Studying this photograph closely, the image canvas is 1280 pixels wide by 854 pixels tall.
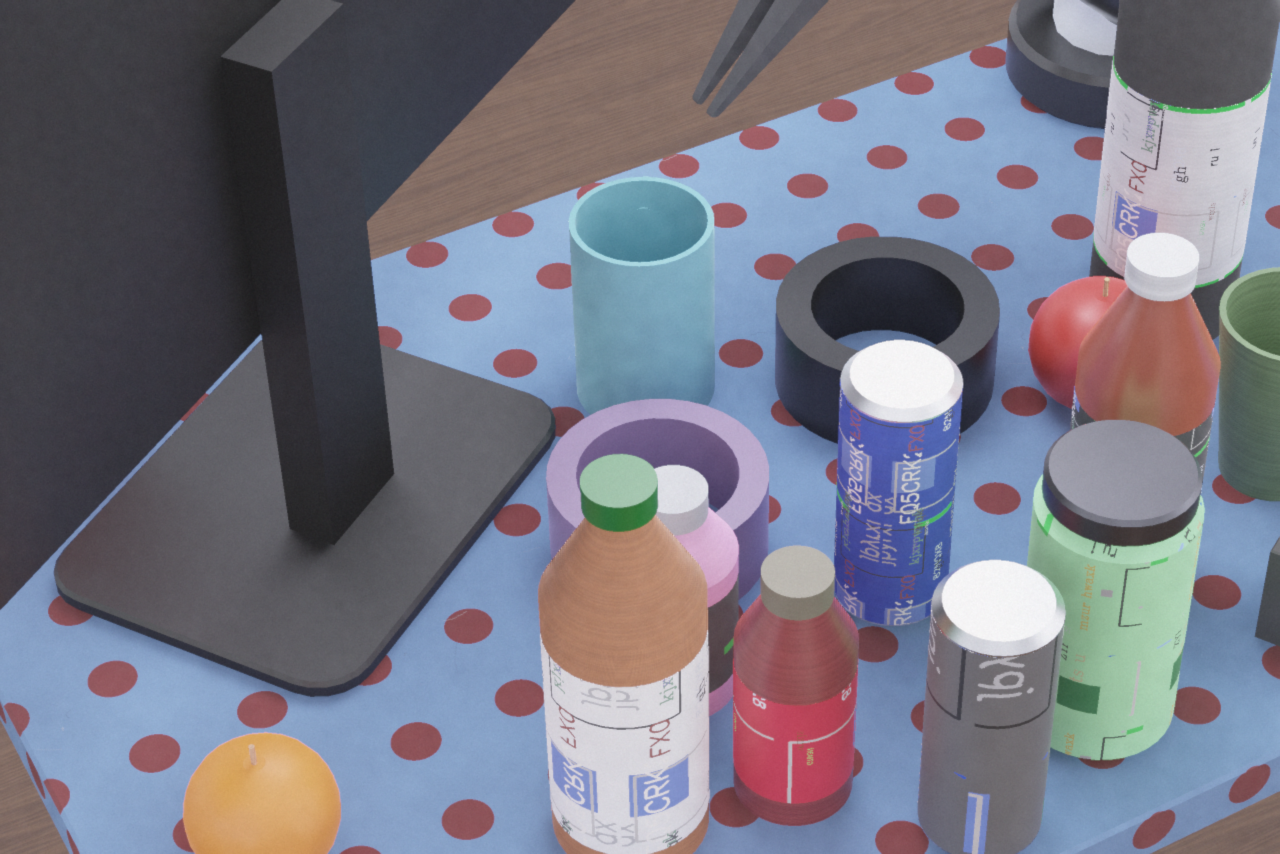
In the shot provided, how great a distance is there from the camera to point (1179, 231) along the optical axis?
4.512 feet

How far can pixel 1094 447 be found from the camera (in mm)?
1157

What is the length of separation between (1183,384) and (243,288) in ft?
1.34

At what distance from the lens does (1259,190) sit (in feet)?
5.00

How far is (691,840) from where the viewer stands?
46.53 inches

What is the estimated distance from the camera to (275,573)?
1.30 meters

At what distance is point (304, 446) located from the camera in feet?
4.21

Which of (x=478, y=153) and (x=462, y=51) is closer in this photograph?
(x=462, y=51)

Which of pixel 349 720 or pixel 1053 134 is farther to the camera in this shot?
pixel 1053 134

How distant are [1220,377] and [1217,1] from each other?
176 millimetres

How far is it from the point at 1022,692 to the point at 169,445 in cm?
47.5

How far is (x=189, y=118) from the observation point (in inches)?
44.98

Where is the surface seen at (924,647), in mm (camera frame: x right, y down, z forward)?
(130, 101, 1275)

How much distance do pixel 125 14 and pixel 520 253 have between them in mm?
444

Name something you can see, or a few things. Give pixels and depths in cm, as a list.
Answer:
- bottle (625,673): 109.5 cm

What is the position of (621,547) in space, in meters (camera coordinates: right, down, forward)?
(-0.007, 0.046, 1.077)

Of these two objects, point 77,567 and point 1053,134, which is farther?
point 1053,134

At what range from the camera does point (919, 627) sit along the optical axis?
1.28 m
